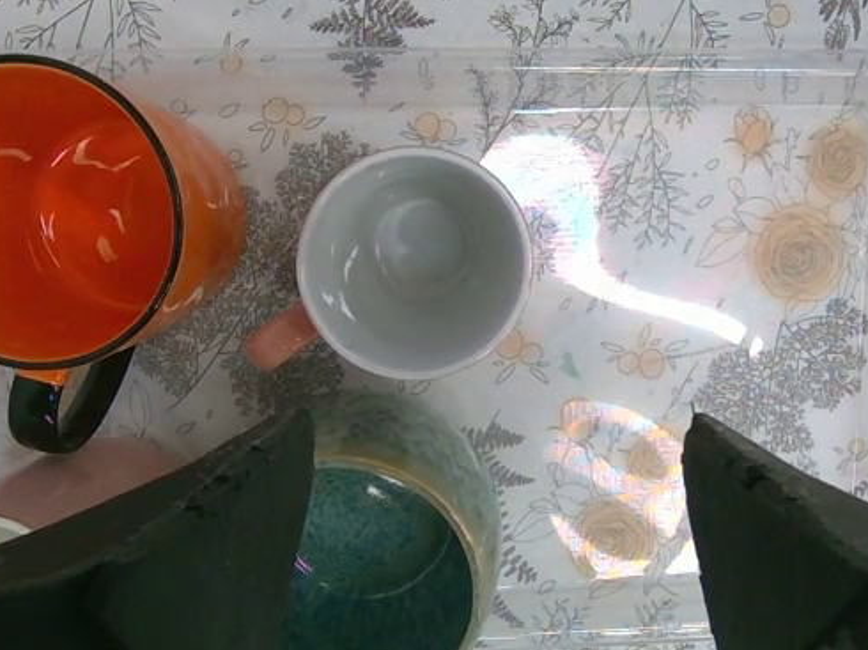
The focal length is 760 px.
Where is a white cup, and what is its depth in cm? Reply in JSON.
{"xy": [415, 248], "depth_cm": 30.0}
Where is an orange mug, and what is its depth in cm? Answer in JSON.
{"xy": [55, 201], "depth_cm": 29.0}
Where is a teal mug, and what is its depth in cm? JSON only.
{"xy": [394, 567], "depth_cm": 31.9}
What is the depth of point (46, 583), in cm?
6.6
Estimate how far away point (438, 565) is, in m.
0.312
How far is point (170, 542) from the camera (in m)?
0.086
